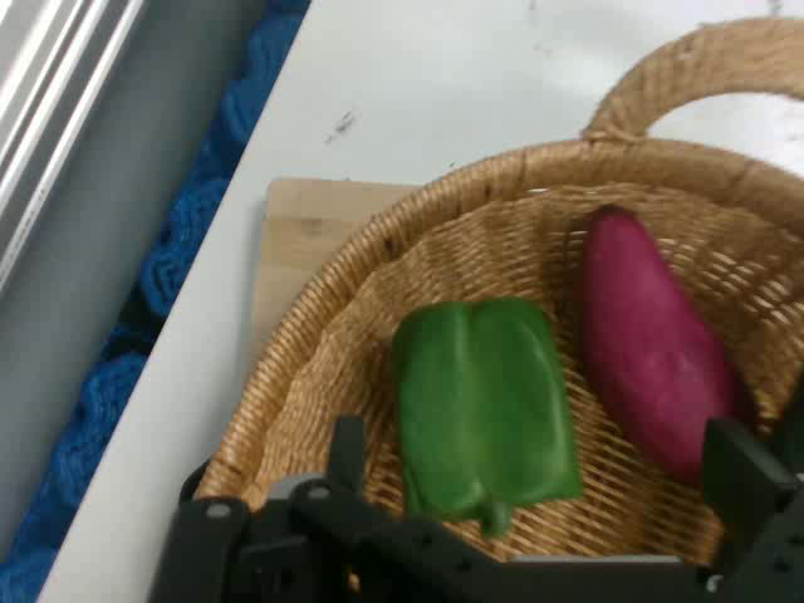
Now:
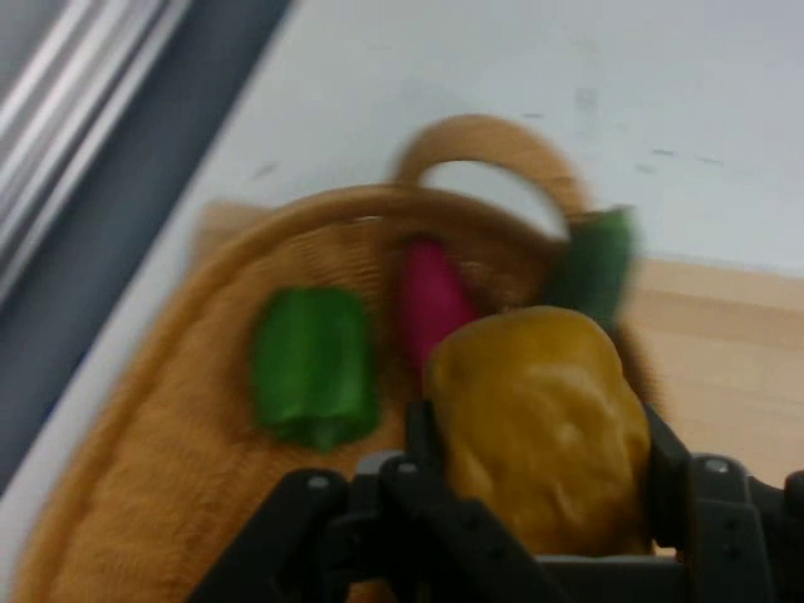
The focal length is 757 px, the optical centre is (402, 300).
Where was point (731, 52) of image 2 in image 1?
out of view
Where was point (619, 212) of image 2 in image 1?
out of view
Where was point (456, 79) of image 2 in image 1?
out of view
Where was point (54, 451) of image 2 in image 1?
[98, 538]
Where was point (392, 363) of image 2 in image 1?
[567, 391]
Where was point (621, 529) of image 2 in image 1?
out of view
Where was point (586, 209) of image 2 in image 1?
out of view
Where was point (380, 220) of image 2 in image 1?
[549, 194]
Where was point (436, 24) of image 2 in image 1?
out of view
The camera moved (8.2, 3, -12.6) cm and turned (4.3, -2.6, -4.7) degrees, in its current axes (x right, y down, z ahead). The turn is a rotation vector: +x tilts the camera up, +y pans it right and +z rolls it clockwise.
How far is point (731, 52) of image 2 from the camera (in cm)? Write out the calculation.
In image 1: out of view, so can't triangulate
Depth by eye ≈ 49.6 cm
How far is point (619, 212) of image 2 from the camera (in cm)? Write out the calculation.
In image 1: out of view, so can't triangulate
Depth by eye ≈ 33.7 cm
